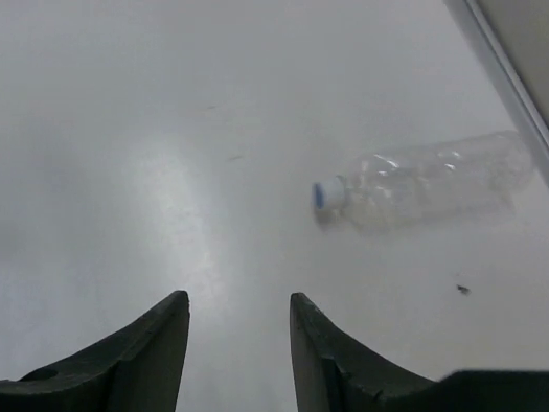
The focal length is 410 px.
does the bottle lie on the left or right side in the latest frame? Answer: Right
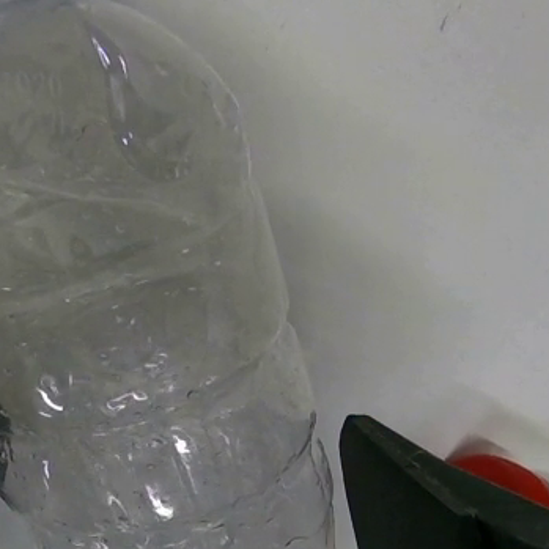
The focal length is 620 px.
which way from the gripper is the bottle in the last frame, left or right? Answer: Left
